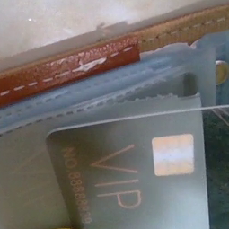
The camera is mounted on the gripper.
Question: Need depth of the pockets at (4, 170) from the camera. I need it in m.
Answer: 0.070 m.

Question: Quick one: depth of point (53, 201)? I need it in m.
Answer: 0.079 m.

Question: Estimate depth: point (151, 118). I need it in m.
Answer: 0.072 m.

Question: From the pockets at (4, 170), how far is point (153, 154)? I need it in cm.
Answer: 3.1 cm.

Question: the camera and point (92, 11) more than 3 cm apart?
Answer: Yes.

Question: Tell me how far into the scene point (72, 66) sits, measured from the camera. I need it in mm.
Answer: 70 mm.

